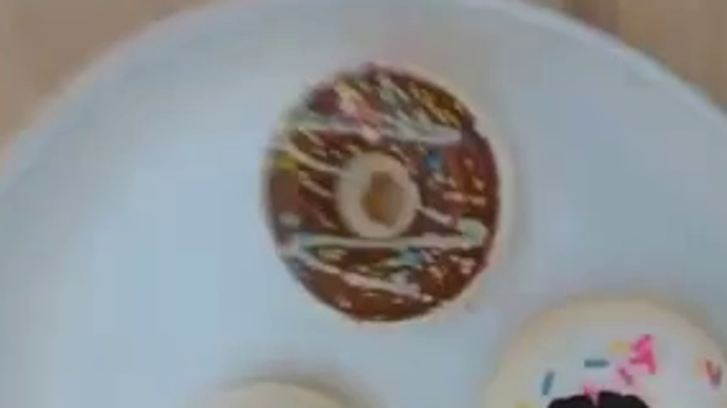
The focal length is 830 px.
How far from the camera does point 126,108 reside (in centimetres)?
16.6

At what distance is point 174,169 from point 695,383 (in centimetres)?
10.8

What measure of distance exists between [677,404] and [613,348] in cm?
1.6

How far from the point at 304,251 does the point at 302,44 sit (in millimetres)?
37

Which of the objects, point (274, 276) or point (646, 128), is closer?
point (646, 128)

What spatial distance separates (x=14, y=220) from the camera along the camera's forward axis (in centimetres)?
17.5

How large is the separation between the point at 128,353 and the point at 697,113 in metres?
0.122

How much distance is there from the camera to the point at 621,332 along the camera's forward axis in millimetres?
149

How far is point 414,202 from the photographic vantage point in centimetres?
15.1

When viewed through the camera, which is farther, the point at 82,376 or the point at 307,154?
the point at 82,376

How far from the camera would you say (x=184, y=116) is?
0.542ft

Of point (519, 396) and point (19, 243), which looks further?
point (19, 243)

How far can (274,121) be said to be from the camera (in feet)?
0.526

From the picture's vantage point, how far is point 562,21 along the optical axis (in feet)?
0.455

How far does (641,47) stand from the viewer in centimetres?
15.1

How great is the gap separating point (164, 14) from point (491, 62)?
0.070 m

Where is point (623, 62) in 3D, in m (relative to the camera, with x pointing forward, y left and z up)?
(0.137, -0.044, 0.024)

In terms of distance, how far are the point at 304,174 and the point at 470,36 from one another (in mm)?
39

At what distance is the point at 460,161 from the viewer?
0.485 feet

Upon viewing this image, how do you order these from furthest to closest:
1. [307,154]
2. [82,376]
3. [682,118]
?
1. [82,376]
2. [307,154]
3. [682,118]

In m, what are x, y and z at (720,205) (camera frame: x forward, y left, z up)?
(0.138, -0.063, 0.000)

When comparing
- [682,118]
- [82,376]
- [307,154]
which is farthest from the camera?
[82,376]

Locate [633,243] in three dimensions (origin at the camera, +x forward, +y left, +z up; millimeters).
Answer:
(146, -50, -7)
